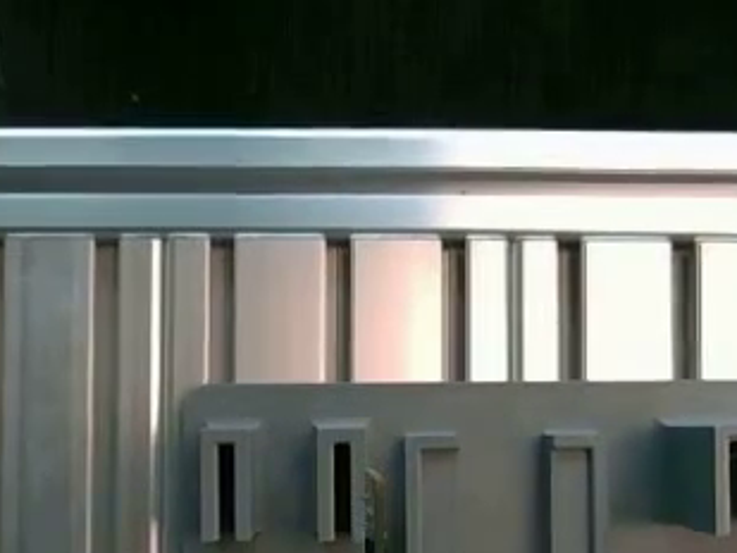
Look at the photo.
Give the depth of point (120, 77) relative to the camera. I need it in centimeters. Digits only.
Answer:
113.6
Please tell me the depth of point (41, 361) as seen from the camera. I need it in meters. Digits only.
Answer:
0.315
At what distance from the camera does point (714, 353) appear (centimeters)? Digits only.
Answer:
32.9
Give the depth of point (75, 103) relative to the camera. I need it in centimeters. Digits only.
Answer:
112.9
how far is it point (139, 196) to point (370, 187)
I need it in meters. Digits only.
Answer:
0.080
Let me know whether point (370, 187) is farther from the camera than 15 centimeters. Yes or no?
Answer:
yes
